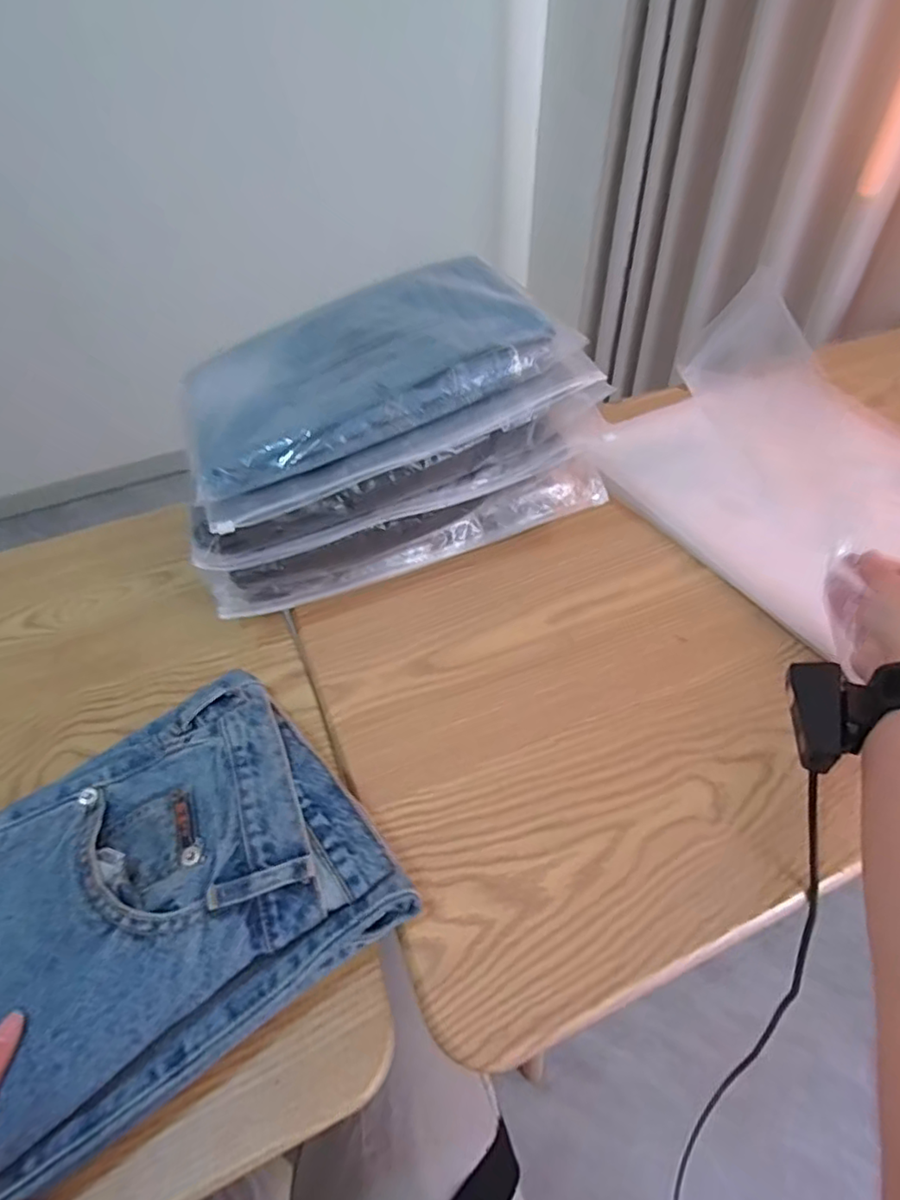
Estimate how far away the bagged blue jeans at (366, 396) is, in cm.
52.9
